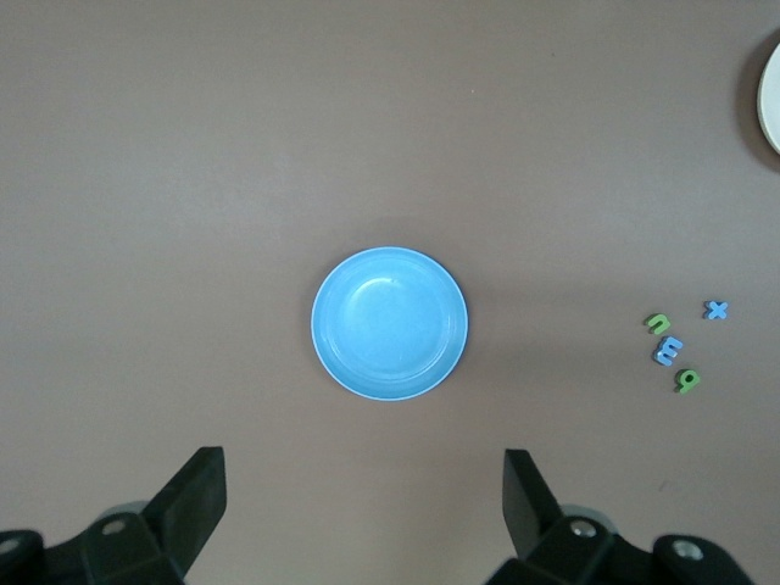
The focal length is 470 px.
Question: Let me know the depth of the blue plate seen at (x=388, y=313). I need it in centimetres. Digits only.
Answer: 62.4

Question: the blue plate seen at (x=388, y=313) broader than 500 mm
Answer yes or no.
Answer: no

